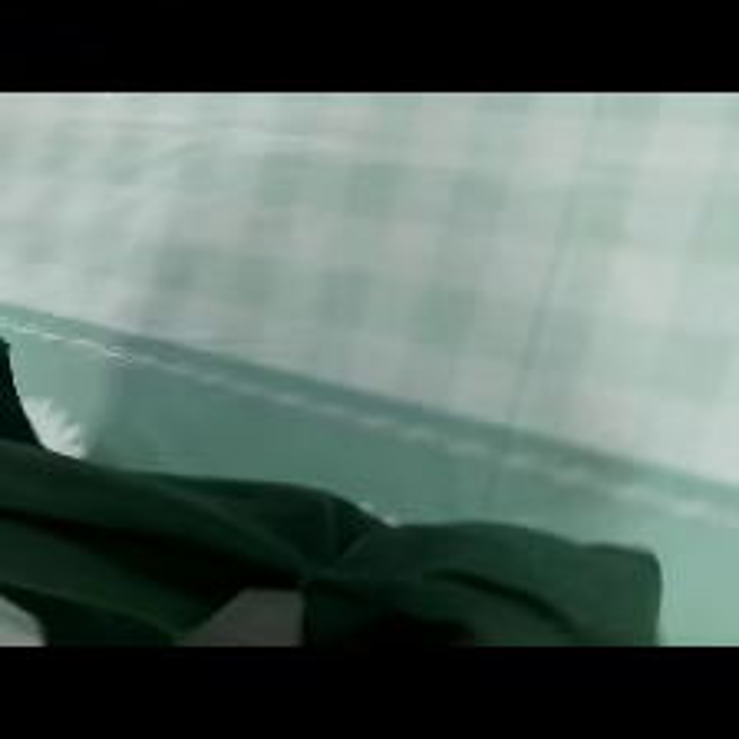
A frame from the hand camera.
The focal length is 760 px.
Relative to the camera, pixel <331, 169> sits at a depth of 54 centimeters.
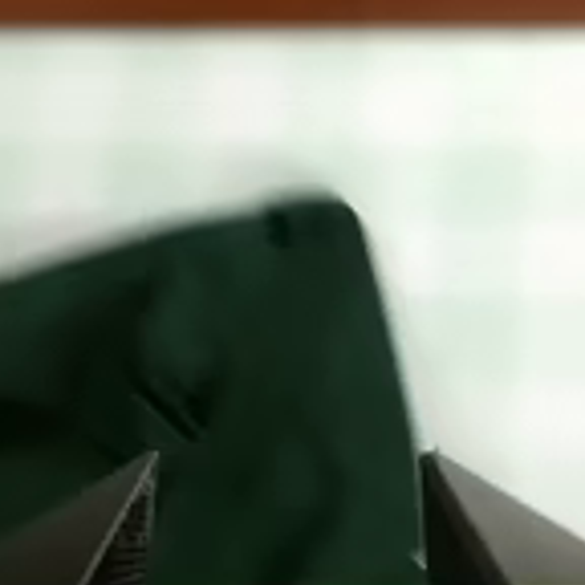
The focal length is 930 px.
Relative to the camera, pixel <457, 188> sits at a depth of 44 centimeters.
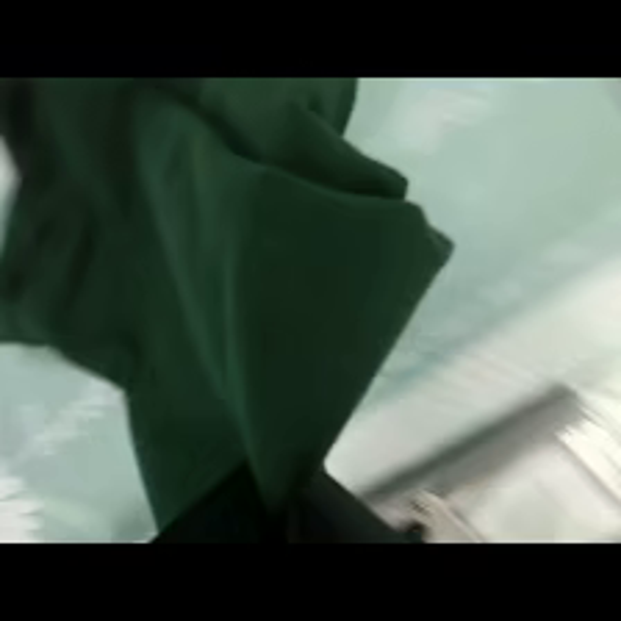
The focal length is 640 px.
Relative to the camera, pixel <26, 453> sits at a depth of 49 centimeters.
